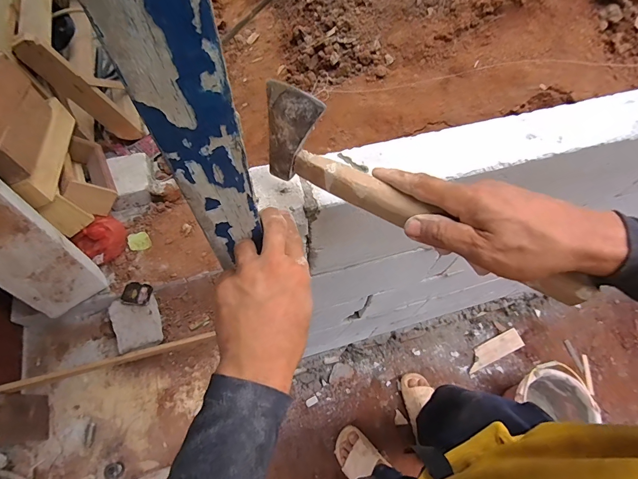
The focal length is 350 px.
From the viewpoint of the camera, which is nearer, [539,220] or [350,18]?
[539,220]

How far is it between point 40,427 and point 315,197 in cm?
135.4

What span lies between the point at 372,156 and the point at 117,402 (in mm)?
1269

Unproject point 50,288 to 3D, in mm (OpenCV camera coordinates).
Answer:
(-883, 160, 1147)

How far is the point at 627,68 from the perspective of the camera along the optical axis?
3.728 ft

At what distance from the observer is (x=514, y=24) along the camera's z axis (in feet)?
3.819

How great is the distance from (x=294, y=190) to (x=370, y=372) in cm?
113.1

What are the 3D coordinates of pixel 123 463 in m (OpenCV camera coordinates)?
(-0.622, 0.714, 1.109)

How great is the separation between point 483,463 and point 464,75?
119.2 cm

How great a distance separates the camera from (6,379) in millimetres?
1188

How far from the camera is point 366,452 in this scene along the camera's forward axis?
1.126m

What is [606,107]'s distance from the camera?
1.571 ft

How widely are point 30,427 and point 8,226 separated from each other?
642mm

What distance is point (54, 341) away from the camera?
132.3 centimetres

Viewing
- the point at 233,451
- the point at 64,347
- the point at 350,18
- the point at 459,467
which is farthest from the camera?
the point at 350,18

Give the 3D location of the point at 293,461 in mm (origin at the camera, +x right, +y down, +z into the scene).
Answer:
(-83, 723, 1136)

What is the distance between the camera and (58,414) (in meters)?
1.196

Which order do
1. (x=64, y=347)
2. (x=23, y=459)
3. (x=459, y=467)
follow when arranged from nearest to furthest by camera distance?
(x=459, y=467)
(x=23, y=459)
(x=64, y=347)

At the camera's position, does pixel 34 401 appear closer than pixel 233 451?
No

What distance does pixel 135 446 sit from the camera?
1138 mm

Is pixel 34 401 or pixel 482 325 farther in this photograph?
pixel 482 325

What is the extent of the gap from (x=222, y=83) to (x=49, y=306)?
4.421 ft

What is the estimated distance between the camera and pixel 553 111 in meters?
0.463
